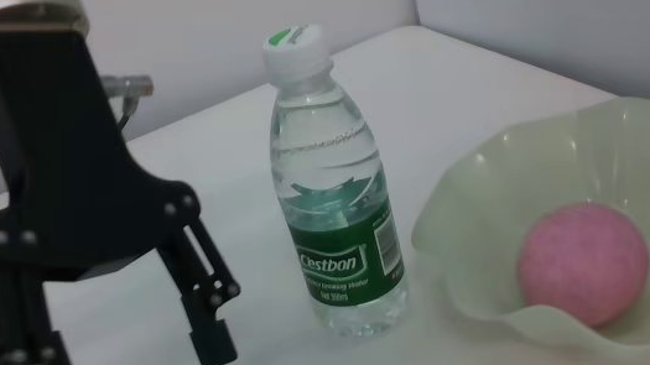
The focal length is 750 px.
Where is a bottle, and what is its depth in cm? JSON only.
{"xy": [328, 176], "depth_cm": 38.5}
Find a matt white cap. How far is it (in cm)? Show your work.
Pixel: (295, 52)
Edge pixels: (265, 63), (326, 44)
Apparent span = √((326 − 265)² + (63 − 44)²) = 64 px
Real span ≈ 3.1 cm
Depth = focal length × real span ÷ apparent span = 750 × 3.1 ÷ 64 = 36.3 cm
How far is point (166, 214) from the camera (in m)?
0.30
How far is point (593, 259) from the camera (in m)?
0.37
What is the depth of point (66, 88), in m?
0.29
